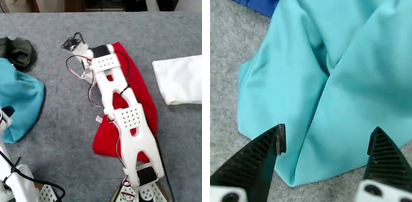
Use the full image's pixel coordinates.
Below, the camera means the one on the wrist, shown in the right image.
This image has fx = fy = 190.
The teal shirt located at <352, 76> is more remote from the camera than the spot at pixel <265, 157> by 36 millimeters.
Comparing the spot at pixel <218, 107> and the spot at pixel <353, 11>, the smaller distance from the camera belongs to the spot at pixel <353, 11>.
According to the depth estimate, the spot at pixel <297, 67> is 136 millimeters from the camera.
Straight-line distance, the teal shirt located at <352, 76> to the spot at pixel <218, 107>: 110 millimeters.
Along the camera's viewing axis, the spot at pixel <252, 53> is 159 millimeters out.
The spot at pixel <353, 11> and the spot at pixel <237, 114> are 110 millimeters apart.
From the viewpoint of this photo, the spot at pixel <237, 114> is 144 millimeters away.
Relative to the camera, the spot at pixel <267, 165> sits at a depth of 98 millimeters.
